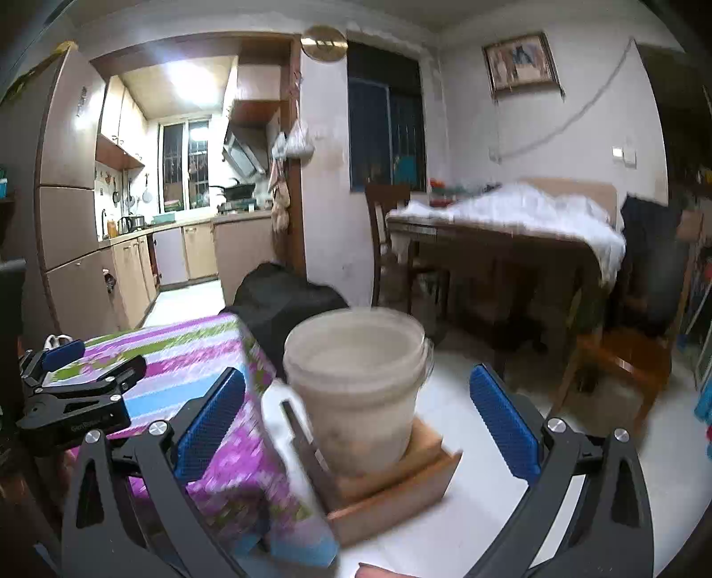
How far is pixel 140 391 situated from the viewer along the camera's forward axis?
0.37m

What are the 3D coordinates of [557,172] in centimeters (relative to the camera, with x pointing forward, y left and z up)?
(129.5, -129.5, 79.5)

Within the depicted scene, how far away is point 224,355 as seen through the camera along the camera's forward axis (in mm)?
519

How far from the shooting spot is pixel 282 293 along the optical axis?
151.9cm

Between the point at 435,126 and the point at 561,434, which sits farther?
the point at 435,126

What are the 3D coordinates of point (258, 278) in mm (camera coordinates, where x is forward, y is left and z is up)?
(1658, 642, 100)

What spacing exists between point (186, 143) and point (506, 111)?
377.4 cm

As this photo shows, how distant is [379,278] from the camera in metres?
2.01

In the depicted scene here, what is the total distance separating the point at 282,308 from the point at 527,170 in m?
1.83

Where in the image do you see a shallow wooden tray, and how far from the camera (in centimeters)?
[401, 480], 48.6 centimeters

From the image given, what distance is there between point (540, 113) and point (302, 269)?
2009 millimetres

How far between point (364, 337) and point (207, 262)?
307.1 cm

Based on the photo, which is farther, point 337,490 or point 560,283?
point 560,283

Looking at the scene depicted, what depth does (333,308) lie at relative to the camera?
5.058 feet

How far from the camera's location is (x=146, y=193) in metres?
2.61

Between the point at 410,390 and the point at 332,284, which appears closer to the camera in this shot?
the point at 410,390

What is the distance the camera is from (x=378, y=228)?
1932mm

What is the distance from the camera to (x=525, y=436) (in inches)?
2.78
